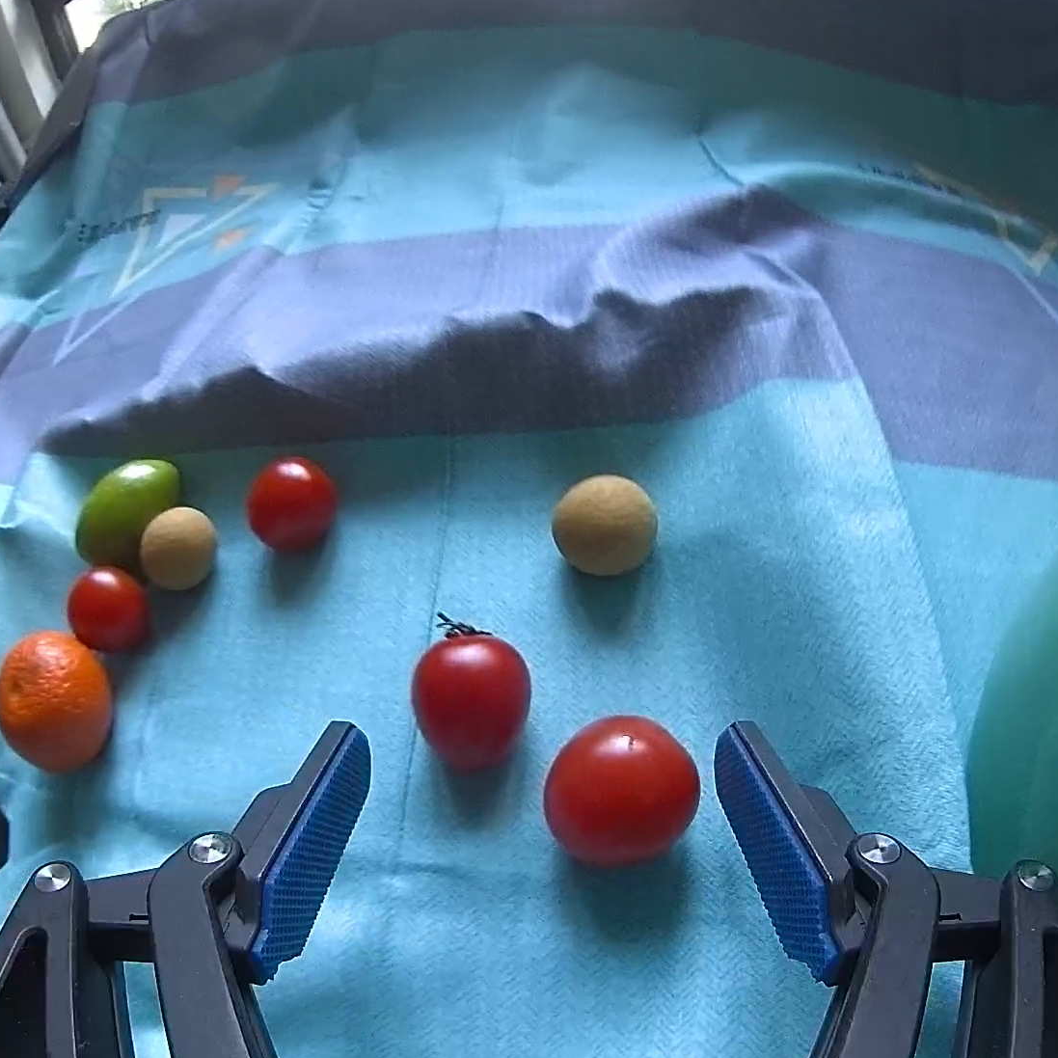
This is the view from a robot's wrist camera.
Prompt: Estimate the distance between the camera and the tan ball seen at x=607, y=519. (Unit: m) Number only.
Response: 0.146

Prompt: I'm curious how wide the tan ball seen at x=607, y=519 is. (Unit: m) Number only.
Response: 0.027

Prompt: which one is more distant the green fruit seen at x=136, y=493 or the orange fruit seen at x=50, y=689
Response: green fruit

